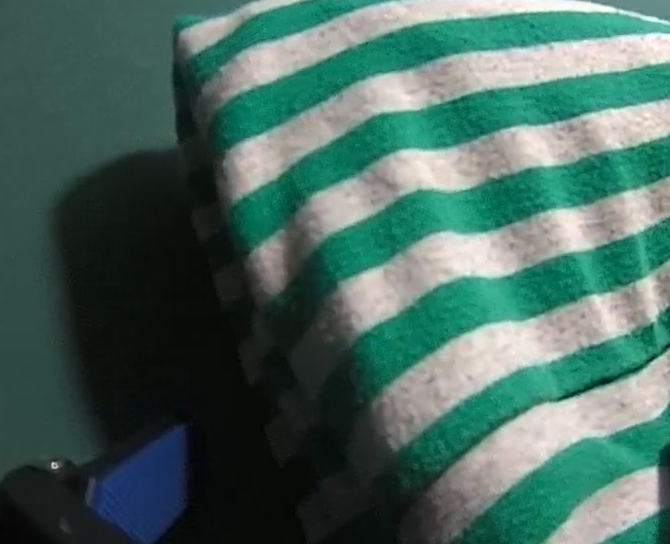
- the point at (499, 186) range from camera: 14.7 cm
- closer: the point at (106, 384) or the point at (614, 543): the point at (614, 543)
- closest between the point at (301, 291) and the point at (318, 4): the point at (301, 291)
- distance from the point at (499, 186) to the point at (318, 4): 6.2 cm
